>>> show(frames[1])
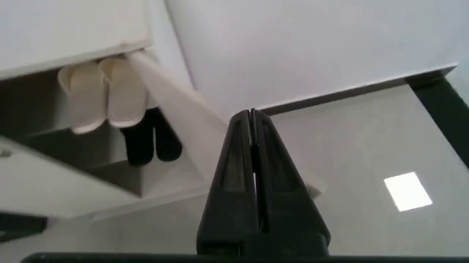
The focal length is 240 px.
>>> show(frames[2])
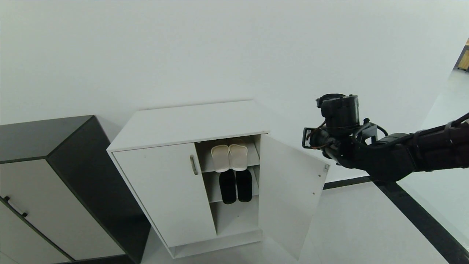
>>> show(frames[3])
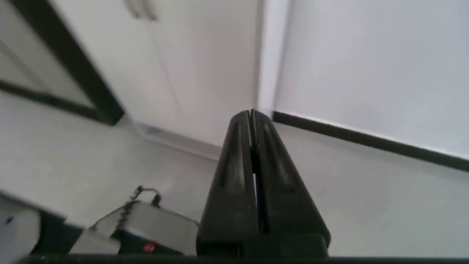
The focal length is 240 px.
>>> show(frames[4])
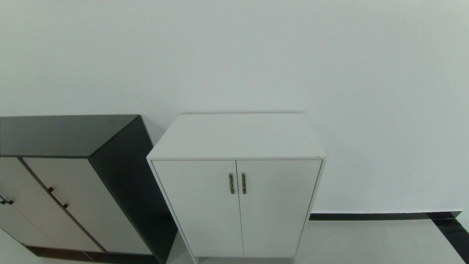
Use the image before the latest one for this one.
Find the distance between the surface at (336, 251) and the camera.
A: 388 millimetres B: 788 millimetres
B
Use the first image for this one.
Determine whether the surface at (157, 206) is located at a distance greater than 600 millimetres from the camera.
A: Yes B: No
A
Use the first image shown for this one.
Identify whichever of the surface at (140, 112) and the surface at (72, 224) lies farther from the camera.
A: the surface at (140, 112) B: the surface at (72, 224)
B
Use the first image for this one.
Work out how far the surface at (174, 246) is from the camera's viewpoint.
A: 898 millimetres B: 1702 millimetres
A
